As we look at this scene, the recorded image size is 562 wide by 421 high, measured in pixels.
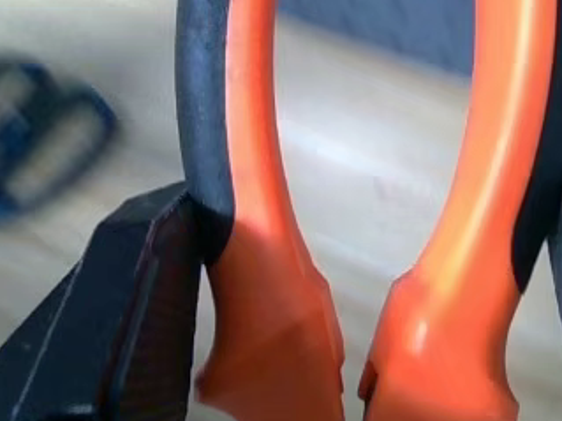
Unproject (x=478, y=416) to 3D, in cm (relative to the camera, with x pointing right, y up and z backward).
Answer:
(2.5, -2.6, -8.8)

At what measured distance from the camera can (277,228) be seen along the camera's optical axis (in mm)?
90

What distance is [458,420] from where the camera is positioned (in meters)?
0.089

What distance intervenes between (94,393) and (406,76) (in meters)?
0.274

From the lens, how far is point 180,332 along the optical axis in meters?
0.085

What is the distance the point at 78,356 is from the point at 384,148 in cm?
24.7

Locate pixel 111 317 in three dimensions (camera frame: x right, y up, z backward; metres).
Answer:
(-0.016, -0.010, -0.069)

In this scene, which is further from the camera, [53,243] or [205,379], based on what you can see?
[53,243]

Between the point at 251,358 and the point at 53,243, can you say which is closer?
the point at 251,358

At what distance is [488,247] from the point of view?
0.086 metres

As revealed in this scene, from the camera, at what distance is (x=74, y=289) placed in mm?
73

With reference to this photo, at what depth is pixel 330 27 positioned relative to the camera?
33.1 centimetres

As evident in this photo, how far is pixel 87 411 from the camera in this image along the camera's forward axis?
0.203 ft

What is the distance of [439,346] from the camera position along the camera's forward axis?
3.42 inches

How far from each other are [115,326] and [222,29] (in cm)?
4.1

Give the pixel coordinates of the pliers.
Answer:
(502, 78)

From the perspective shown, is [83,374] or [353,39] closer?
[83,374]
